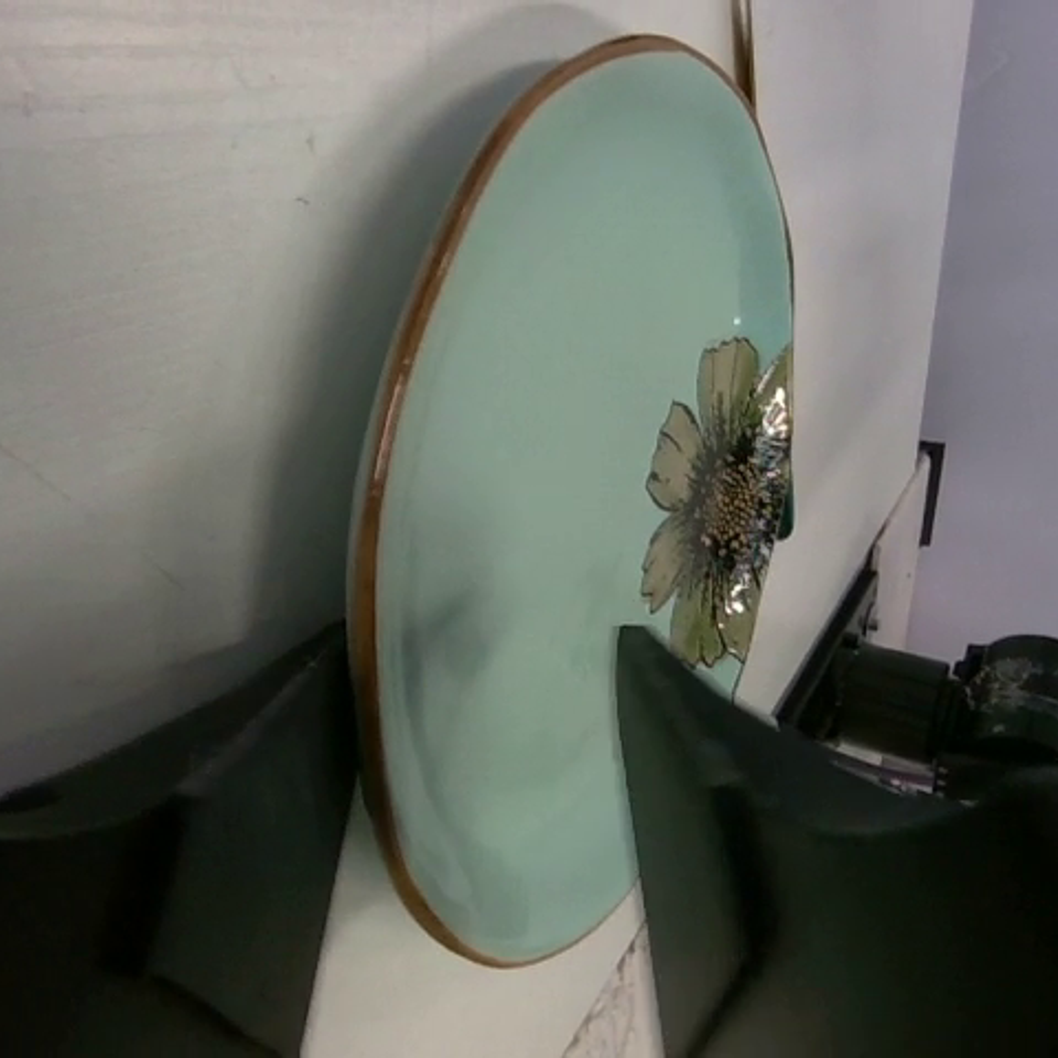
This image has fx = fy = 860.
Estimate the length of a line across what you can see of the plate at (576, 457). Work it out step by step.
Actual size ≈ 17.5 cm
Edges: (450, 946), (689, 49)
Size in pixels = sqrt((689 - 450)^2 + (946 - 49)^2) = 928 px
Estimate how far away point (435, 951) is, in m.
0.193
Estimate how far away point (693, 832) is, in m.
0.080
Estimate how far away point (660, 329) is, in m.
0.217
